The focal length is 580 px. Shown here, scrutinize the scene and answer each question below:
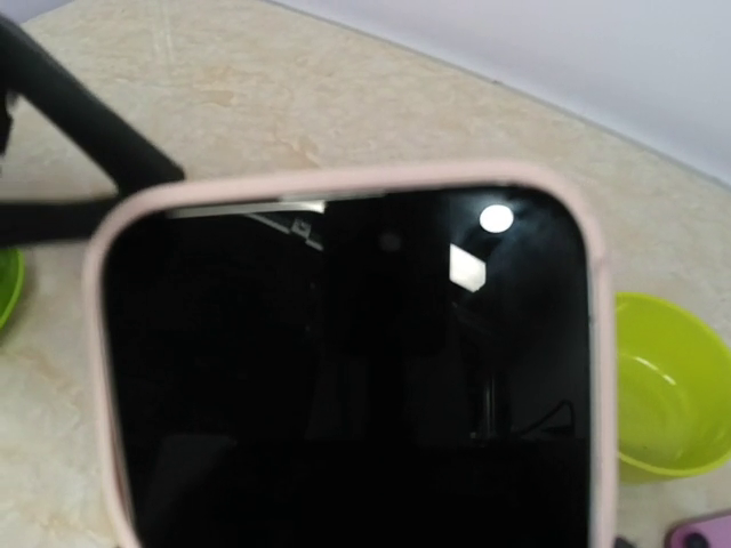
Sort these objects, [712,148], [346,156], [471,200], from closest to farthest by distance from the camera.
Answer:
[471,200] < [346,156] < [712,148]

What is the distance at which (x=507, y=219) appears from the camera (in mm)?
75

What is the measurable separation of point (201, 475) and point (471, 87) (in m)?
0.536

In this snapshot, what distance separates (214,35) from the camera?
0.600m

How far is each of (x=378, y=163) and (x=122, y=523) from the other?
0.406 metres

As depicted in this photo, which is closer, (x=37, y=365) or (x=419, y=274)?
(x=419, y=274)

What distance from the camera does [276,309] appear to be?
0.077m

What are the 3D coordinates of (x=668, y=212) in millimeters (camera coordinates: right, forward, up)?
(257, 449, 51)

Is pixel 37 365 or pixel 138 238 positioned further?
pixel 37 365

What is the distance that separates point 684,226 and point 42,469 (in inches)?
19.12

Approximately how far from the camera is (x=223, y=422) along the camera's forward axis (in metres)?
0.079

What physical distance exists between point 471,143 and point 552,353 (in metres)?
0.438

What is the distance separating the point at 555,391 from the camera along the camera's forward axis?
7.7cm

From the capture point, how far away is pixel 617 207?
44.8 centimetres

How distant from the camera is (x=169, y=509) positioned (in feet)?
0.261

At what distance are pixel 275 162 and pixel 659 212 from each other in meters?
0.317

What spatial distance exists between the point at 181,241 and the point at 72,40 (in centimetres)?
64.5

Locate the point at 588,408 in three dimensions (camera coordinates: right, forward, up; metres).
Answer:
(0.032, 0.077, -0.019)

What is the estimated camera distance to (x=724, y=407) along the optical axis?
0.284 meters

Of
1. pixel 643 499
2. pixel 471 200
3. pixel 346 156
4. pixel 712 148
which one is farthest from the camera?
pixel 712 148

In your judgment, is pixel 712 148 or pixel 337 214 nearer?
pixel 337 214

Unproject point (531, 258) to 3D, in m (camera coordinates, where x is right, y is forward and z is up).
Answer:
(0.023, 0.075, 0.002)

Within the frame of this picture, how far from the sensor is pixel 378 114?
509mm
